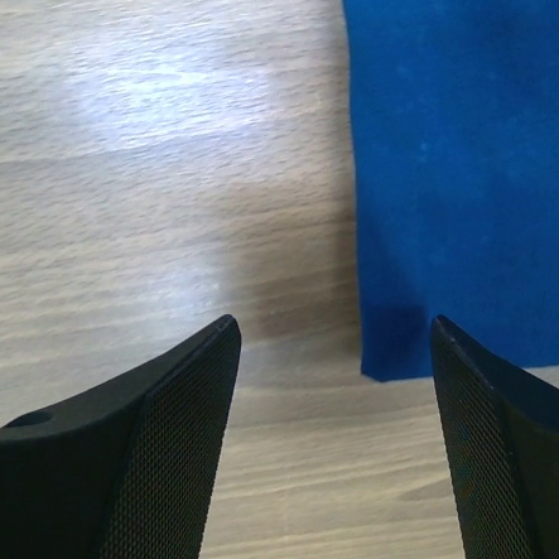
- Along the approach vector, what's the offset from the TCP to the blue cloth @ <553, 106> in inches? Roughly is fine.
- About 2 inches, forward only.
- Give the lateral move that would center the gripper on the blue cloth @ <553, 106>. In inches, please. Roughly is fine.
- Just about 3 inches right.
